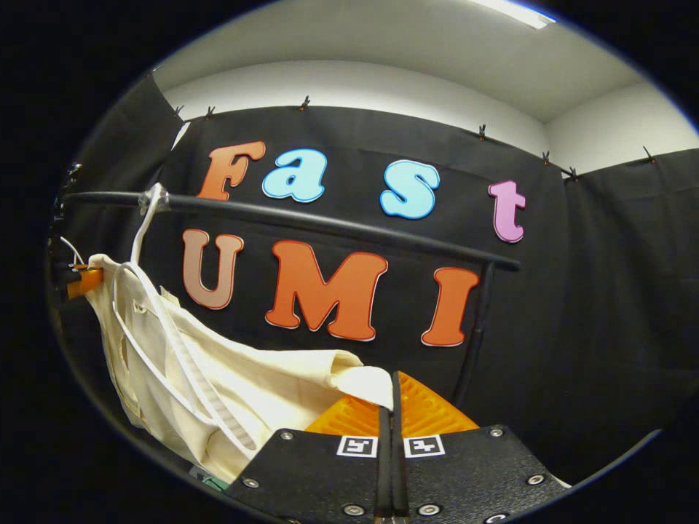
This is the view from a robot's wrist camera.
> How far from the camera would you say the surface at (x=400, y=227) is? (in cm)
76 cm
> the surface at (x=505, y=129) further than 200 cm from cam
no
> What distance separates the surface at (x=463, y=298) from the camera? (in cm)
71 cm
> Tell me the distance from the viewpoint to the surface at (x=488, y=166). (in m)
0.78 m
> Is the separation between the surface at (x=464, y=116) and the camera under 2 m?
yes
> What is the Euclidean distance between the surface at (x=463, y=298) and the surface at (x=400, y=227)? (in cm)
35 cm
